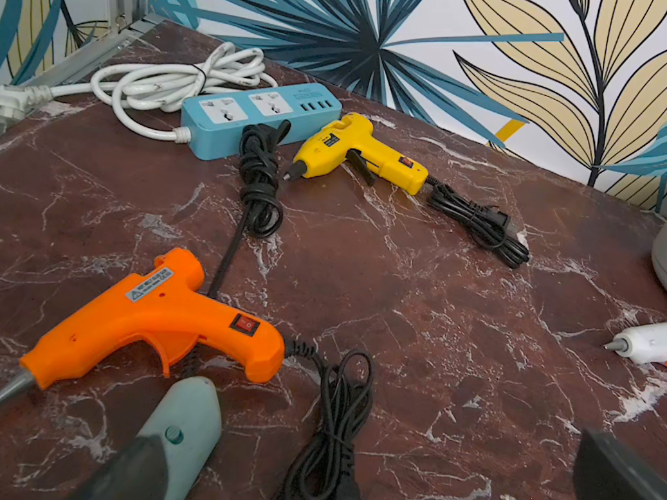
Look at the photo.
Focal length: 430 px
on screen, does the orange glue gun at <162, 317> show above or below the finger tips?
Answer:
In the frame, the orange glue gun at <162, 317> is above the finger tips.
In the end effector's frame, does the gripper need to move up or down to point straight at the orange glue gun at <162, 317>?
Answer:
The gripper should go down.
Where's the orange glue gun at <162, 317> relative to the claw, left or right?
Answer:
Pretty sure it's left.
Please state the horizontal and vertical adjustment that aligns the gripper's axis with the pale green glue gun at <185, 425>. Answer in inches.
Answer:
Go 4in to the left and 4in down.
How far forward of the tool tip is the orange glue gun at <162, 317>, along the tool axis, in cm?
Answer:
14cm from the fingertips.
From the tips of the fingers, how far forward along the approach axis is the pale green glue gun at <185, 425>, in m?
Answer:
Around 0.09m forward.
